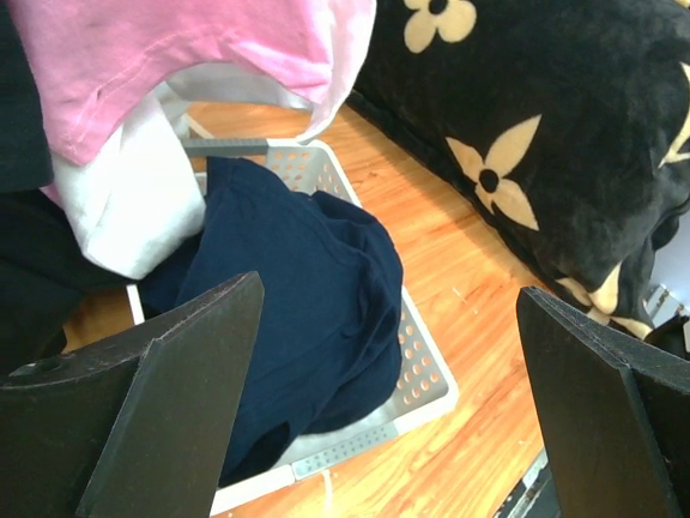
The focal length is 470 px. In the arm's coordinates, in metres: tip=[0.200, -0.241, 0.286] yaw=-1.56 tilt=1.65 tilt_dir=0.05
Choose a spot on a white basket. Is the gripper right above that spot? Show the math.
White basket: pixel (315, 157)
Spot straight below the gripper: (264, 473)
Error right in the picture: about -0.013 m, ignoring height (the point only appears right of the landing spot because of the viewpoint)
Error up in the picture: about 0.306 m
Picture right, in the arm's axes = (cos(yaw), sin(yaw)) = (cos(-1.56), sin(-1.56)) = (0.011, -1.000)
Picture up, in the arm's axes = (-sin(yaw), cos(yaw)) = (1.000, 0.011)
Move = error right * picture right + error up * picture up = -0.013 * (0.011, -1.000) + 0.306 * (1.000, 0.011) = (0.306, 0.016) m
Goal = tip + move = (0.200, -0.241) + (0.306, 0.016) = (0.506, -0.225) m
Distance to move = sqrt(0.306^2 + 0.016^2) = 0.306 m
Lined up (within 0.02 m)? 0.306 >= 0.02, so no
